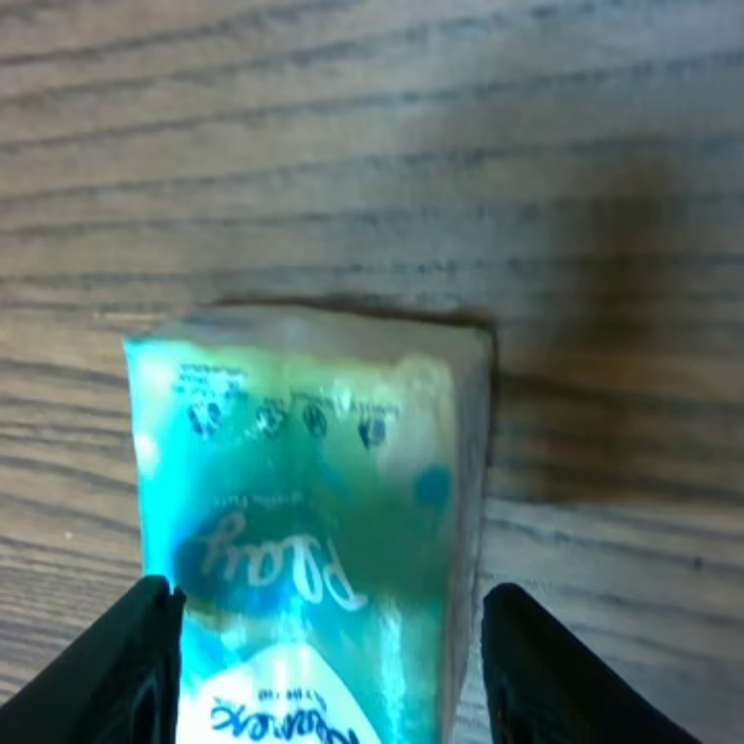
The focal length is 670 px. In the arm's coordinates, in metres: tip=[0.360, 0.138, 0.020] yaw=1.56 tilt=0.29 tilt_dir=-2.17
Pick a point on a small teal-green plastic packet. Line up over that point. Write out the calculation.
Small teal-green plastic packet: pixel (311, 542)
Where the gripper would land: (348, 614)
Offset right in the image: about -0.003 m
Offset up in the image: about 0.014 m
Image right, in the arm's axes = (cos(yaw), sin(yaw)) = (cos(1.56), sin(1.56)) = (0.011, 1.000)
Image up, in the arm's axes = (-sin(yaw), cos(yaw)) = (-1.000, 0.011)
Move = offset right * image right + offset up * image up = -0.003 * (0.011, 1.000) + 0.014 * (-1.000, 0.011) = (-0.014, -0.003) m
New position = tip + move = (0.360, 0.138) + (-0.014, -0.003) = (0.346, 0.135) m
Distance to move = sqrt((-0.014)^2 + (-0.003)^2) = 0.014 m
Already lined up (within 0.02 m)? 0.014 < 0.02, so yes
